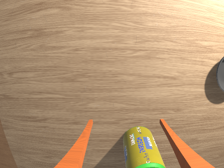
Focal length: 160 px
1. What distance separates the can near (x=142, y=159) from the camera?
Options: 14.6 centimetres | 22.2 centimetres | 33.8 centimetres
22.2 centimetres
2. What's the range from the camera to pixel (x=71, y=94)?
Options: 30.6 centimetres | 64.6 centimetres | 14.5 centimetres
30.6 centimetres
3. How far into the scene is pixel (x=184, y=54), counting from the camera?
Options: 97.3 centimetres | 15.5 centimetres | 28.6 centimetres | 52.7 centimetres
28.6 centimetres
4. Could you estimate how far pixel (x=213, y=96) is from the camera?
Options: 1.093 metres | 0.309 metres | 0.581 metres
0.309 metres
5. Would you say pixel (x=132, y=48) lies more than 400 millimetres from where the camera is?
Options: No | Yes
No
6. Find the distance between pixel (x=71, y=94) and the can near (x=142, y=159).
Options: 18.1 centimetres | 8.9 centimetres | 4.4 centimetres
18.1 centimetres
